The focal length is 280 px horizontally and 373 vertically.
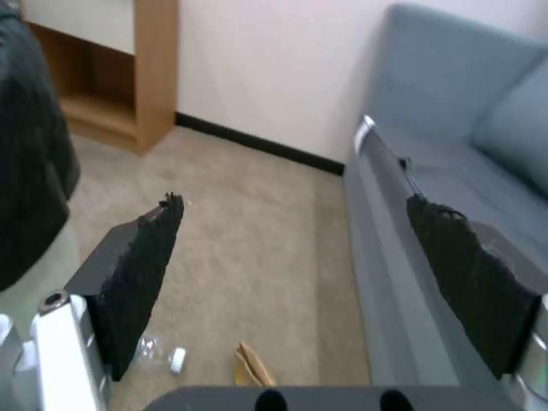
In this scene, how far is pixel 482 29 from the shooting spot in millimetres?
936

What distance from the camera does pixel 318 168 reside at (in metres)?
1.330

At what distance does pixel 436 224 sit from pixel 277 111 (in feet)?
3.945

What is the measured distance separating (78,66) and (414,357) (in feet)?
4.624

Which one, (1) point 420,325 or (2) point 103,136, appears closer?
(1) point 420,325

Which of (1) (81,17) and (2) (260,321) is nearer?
(2) (260,321)

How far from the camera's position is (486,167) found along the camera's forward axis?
2.586 ft

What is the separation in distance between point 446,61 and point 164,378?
3.678 ft

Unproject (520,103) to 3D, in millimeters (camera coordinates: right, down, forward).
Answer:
(751, -235, 846)

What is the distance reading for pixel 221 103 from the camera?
1.276 m

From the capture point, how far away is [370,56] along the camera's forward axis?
3.753 ft

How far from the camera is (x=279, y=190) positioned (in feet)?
3.623

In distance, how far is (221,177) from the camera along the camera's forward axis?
1.073m

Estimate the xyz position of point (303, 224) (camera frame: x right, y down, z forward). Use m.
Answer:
(0.100, 0.049, 0.976)

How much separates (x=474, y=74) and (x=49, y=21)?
1441mm

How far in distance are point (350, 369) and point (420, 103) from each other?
0.780m

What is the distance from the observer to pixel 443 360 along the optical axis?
35.7 cm

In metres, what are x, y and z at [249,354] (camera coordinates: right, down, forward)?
(-0.047, 0.210, 0.520)

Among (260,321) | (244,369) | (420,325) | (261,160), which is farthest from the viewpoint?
(261,160)

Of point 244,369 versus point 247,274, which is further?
point 247,274

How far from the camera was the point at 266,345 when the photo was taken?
607 mm

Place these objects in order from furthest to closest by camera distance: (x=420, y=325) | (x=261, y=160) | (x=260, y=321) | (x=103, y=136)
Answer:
(x=261, y=160) > (x=103, y=136) > (x=260, y=321) > (x=420, y=325)

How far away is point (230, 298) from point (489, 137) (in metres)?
0.925
